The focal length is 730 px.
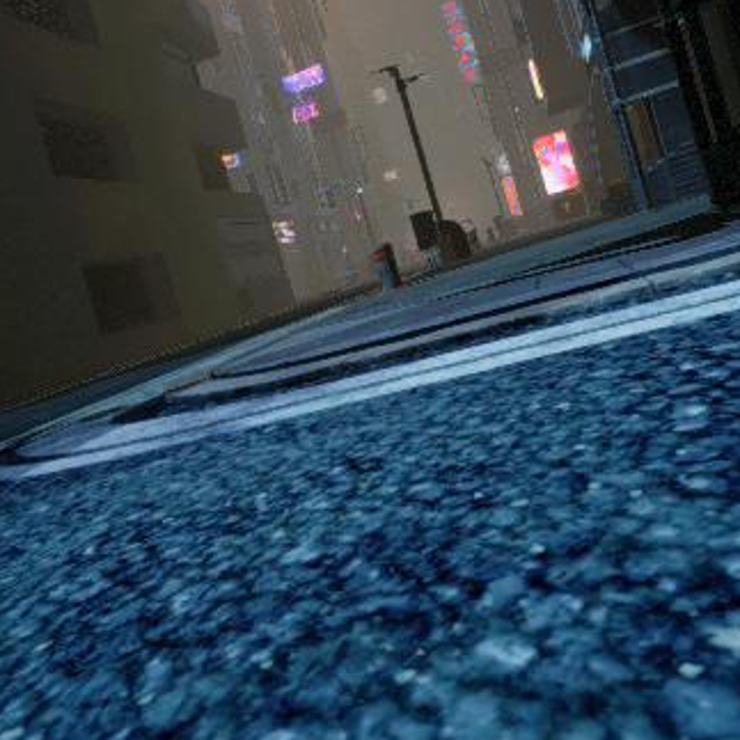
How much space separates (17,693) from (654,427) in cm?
95

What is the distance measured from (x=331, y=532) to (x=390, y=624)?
0.34 m

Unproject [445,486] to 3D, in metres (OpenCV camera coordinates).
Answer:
(0.12, 0.18, 1.19)

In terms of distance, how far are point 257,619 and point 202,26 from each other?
900 inches

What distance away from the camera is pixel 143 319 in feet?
50.8

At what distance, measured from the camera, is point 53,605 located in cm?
117

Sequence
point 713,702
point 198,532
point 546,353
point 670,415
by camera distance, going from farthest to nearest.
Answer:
point 546,353 → point 198,532 → point 670,415 → point 713,702

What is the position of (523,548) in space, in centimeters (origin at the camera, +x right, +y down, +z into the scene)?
(18, 20, 89)

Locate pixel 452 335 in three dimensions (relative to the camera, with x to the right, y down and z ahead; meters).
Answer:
(0.32, -0.15, 2.95)

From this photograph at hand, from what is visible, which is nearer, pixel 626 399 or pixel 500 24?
pixel 626 399

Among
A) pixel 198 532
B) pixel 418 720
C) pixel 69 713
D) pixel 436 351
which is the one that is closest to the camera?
pixel 418 720

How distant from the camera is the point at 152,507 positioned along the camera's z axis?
5.32 ft

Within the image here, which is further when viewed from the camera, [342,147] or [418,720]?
[342,147]

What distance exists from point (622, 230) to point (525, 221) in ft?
116

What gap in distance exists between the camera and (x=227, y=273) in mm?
18496

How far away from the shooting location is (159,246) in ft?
51.0

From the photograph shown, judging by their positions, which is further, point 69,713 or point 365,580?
point 365,580

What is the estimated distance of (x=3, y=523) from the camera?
6.30 ft

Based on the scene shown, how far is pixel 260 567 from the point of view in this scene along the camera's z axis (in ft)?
3.54

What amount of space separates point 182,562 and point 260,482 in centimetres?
38

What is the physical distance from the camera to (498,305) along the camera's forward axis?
3257 mm

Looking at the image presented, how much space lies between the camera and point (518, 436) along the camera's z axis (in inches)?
53.1

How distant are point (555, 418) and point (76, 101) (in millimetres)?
14751
